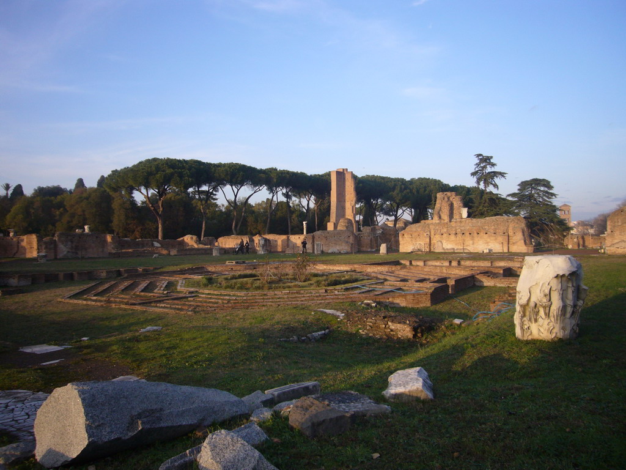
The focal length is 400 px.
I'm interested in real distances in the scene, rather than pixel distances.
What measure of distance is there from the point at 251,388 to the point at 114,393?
1.94 meters

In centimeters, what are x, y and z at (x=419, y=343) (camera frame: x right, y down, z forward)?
(196, 198, 729)

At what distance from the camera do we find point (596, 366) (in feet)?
13.8

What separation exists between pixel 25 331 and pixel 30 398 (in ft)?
16.1

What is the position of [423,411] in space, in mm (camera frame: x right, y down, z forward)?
(959, 1525, 3432)

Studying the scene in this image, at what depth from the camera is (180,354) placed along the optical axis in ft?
19.6

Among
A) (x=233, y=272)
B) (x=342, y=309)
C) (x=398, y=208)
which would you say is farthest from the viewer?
(x=398, y=208)

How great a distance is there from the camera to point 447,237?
31.9m

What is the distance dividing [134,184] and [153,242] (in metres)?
7.83

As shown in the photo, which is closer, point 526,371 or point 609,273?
point 526,371

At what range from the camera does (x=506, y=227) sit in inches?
1153

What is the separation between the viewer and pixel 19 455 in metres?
2.78

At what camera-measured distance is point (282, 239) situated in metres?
38.1

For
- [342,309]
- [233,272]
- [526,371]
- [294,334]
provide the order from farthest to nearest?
[233,272]
[342,309]
[294,334]
[526,371]

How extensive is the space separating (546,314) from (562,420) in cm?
232

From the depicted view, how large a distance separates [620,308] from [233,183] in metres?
41.4

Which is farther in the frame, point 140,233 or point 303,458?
point 140,233

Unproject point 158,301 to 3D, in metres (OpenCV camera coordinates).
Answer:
(-4.46, 1.91, 11.41)

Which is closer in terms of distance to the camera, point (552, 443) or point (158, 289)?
point (552, 443)

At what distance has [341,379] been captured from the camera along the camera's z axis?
490cm

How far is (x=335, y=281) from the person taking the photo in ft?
45.6

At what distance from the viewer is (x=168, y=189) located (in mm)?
40219

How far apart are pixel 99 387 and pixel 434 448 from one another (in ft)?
8.03
